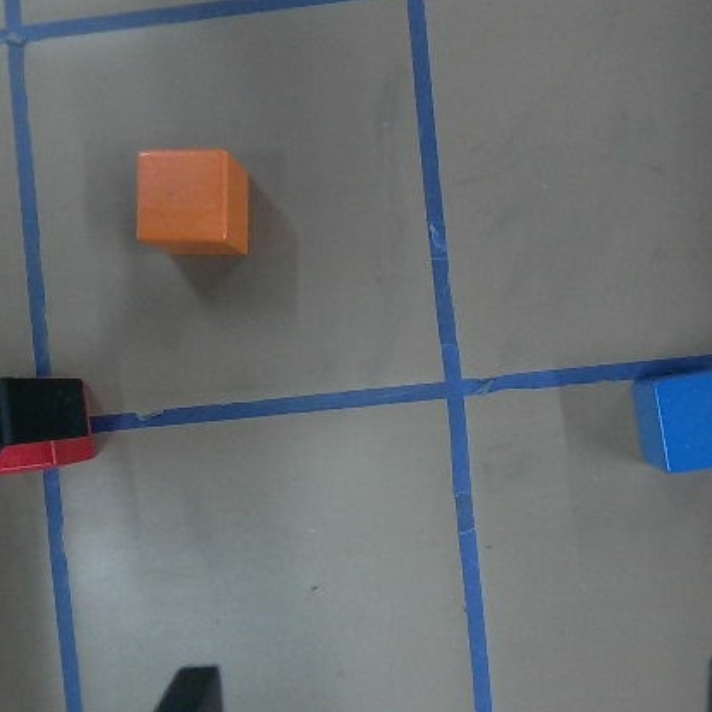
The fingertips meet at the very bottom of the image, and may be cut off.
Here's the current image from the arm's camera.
distance from camera to the blue block at pixel (x=697, y=418) = 414 millimetres
fingertip centering move for the blue block at pixel (x=697, y=418) = 141 millimetres right, then 16 millimetres up
